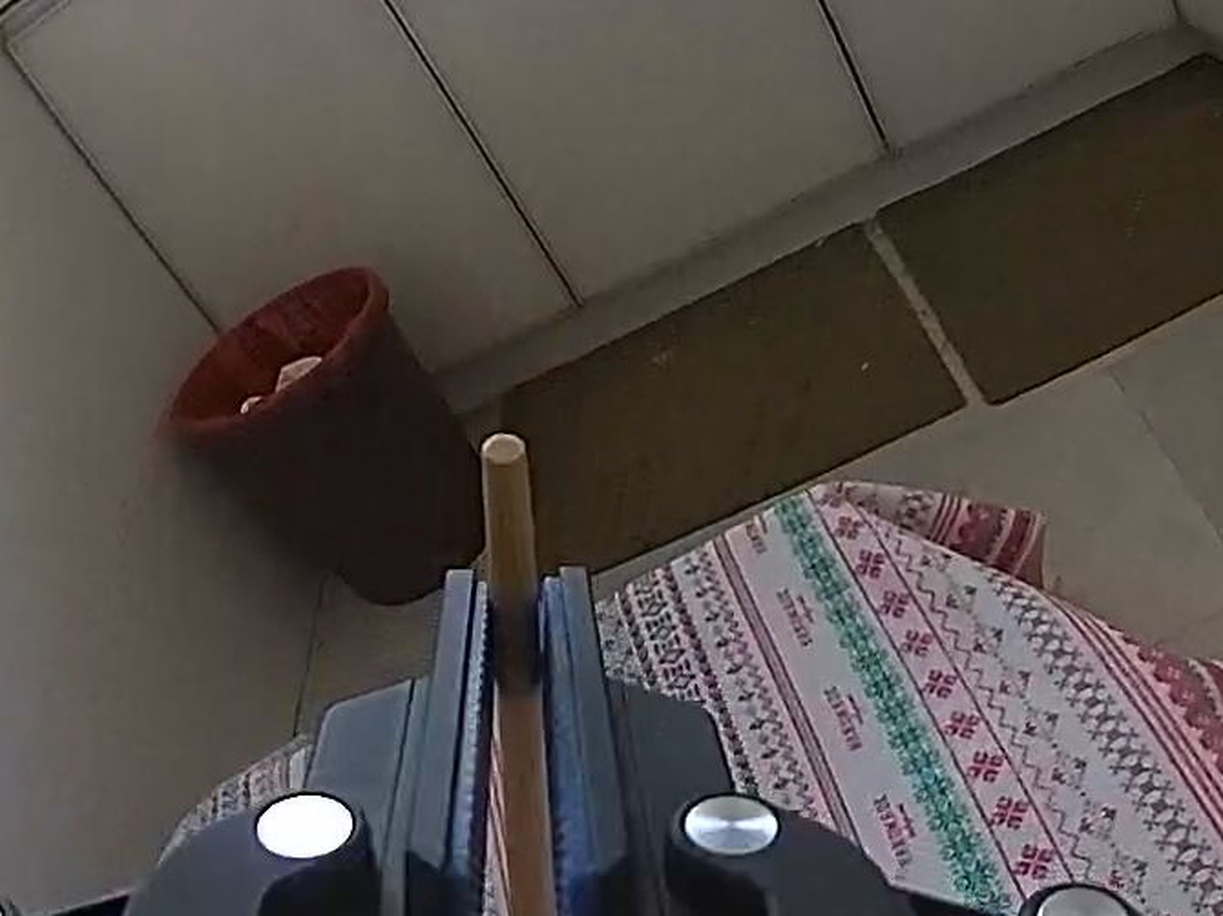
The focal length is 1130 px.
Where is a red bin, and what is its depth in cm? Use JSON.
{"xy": [353, 453], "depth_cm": 105.9}
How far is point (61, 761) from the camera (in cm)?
77.5
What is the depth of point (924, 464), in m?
0.928
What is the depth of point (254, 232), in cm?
122.5
